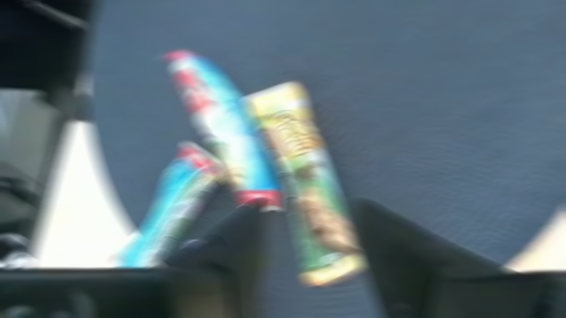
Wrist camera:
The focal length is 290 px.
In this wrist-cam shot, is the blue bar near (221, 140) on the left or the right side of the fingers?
left
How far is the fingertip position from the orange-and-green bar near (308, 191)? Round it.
~3 in
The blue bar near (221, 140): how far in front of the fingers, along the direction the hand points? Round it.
~4 in
